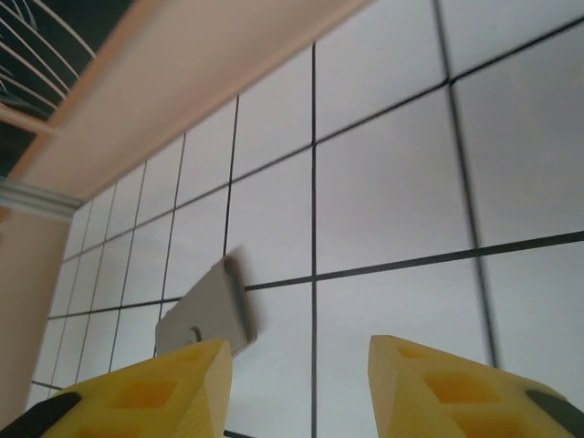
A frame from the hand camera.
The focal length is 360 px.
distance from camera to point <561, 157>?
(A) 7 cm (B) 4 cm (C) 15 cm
C
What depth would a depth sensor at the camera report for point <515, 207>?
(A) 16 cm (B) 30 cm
A
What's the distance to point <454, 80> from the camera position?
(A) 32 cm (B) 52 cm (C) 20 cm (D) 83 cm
C
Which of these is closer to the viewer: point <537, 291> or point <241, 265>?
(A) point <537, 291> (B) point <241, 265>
A
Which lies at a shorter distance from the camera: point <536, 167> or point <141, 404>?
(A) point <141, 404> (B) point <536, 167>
A
